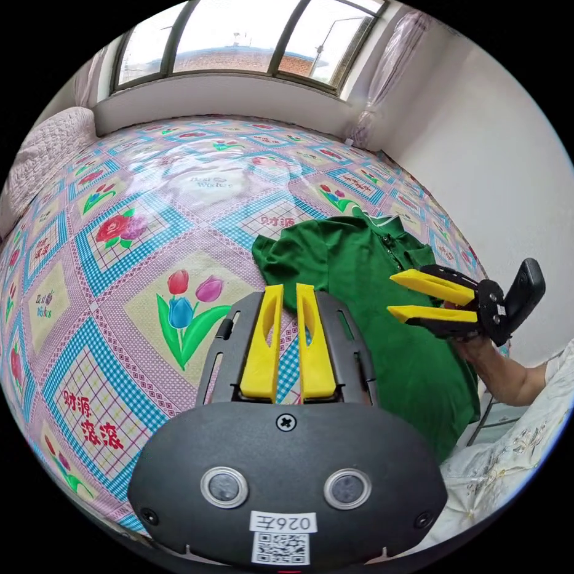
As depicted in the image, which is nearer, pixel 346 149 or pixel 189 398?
pixel 189 398

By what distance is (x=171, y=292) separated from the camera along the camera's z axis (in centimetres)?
30.5

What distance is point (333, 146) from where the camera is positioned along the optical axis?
1.246 m

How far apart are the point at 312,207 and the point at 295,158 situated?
490mm

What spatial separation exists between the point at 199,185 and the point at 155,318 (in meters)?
0.469

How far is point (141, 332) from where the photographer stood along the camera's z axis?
0.816 feet

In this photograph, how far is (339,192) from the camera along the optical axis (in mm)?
699

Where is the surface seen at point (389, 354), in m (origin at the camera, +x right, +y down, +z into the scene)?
(0.242, 0.157, 0.345)

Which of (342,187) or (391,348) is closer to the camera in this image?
(391,348)

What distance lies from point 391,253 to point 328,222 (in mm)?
266

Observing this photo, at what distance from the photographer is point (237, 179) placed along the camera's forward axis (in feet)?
1.830

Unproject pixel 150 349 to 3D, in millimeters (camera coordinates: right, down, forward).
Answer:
(-247, 111, 241)

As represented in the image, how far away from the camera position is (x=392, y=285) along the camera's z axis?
46.1 cm

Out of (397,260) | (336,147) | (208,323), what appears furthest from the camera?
(336,147)

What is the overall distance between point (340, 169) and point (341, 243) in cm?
74.8

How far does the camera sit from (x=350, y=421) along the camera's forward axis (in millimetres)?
46

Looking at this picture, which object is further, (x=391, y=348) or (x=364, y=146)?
(x=364, y=146)

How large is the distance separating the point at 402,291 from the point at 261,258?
429 mm

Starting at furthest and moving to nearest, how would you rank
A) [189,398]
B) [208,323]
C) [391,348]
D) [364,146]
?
[364,146], [391,348], [208,323], [189,398]

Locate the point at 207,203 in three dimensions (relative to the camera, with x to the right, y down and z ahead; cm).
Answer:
(-24.3, -25.4, 45.7)

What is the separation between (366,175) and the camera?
100.6 centimetres

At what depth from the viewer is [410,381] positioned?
1.052ft

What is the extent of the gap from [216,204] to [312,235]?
302 millimetres
